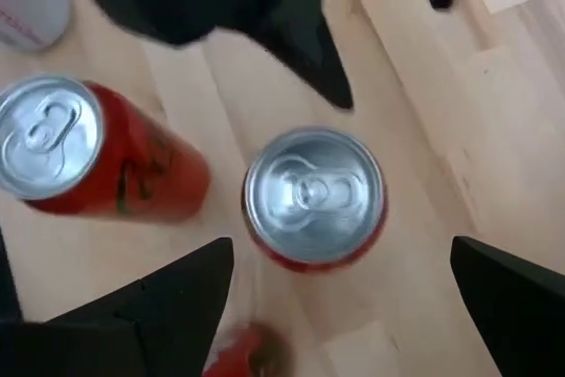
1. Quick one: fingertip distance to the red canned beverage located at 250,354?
approximately 4.3 inches
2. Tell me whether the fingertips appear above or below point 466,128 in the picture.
below
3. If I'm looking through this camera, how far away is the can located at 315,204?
approximately 5.2 inches
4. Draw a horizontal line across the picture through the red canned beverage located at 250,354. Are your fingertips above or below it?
above
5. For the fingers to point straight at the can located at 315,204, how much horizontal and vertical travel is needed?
0.4 inches to the left; 0.2 inches up
